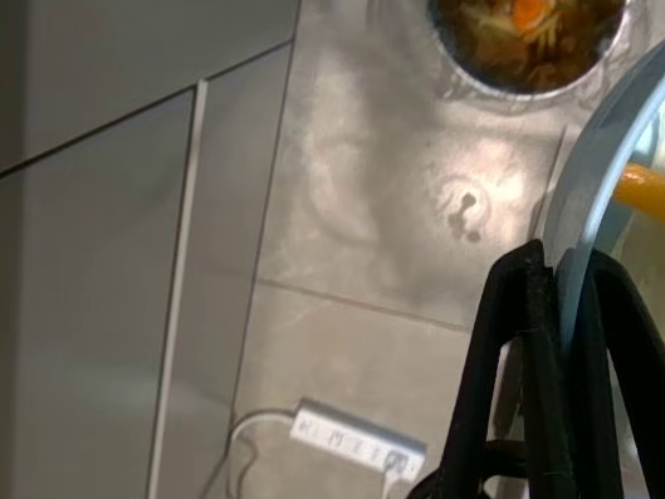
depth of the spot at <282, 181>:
1163 millimetres.
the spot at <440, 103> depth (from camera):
1080 millimetres.
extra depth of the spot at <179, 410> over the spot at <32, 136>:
444 millimetres.
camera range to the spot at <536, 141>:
1075 millimetres.
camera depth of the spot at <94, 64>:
495 millimetres.
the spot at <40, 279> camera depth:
495 millimetres.
